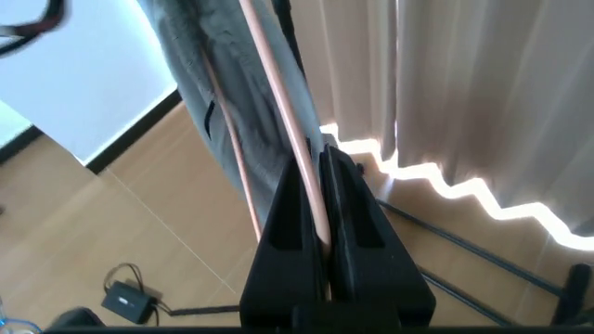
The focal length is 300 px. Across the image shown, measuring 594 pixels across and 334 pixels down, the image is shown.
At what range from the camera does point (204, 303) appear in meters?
1.115

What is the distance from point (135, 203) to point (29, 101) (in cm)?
68.4

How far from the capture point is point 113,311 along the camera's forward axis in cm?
114.0

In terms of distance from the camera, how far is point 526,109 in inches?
28.23

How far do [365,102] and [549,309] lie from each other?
2.567 feet

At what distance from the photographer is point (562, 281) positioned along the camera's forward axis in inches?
32.54

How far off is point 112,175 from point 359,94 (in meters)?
1.404

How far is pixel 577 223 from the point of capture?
87.6 centimetres

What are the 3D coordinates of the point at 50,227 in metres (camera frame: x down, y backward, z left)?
(0.315, -1.585, 1.288)

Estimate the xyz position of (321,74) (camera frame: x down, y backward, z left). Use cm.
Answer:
(-32.1, -103.7, -9.6)

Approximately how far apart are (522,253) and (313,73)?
34.29 inches

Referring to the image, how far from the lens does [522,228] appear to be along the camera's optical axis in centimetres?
93.2

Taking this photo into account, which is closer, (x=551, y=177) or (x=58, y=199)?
(x=551, y=177)

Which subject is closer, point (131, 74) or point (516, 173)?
point (516, 173)

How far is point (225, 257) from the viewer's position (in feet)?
3.938

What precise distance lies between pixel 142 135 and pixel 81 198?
464 millimetres

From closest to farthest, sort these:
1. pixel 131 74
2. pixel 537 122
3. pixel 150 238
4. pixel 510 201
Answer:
pixel 537 122 < pixel 510 201 < pixel 150 238 < pixel 131 74

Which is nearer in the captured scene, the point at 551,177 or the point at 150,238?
the point at 551,177

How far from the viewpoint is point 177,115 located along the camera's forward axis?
5.735ft

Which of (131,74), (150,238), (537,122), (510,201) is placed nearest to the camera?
(537,122)

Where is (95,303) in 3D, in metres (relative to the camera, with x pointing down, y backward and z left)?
(0.568, -1.256, 0.832)

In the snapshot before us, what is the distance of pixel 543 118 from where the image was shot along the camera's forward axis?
0.712 metres

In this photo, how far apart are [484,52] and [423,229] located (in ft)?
1.889
